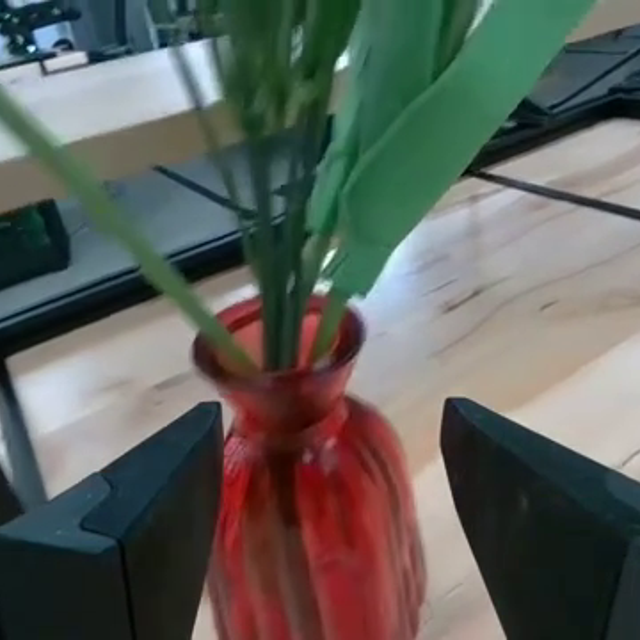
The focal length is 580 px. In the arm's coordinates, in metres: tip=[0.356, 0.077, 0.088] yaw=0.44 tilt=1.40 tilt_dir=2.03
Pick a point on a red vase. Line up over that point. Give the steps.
Red vase: at (308, 480)
Spot straight below the gripper: (346, 558)
Gap right in the picture: about -0.006 m
Gap up in the picture: about 0.007 m
Picture right, in the arm's axes = (cos(yaw), sin(yaw)) = (cos(0.44), sin(0.44)) = (0.905, 0.426)
Picture up, in the arm's axes = (-sin(yaw), cos(yaw)) = (-0.426, 0.905)
Move = gap right * picture right + gap up * picture up = -0.006 * (0.905, 0.426) + 0.007 * (-0.426, 0.905) = (-0.008, 0.004) m
Target = tip + move = (0.356, 0.077) + (-0.008, 0.004) = (0.348, 0.081) m
Distance to move = sqrt((-0.008)^2 + 0.004^2) = 0.009 m
Lined up before the move (within 0.02 m)? 0.009 < 0.02, so yes
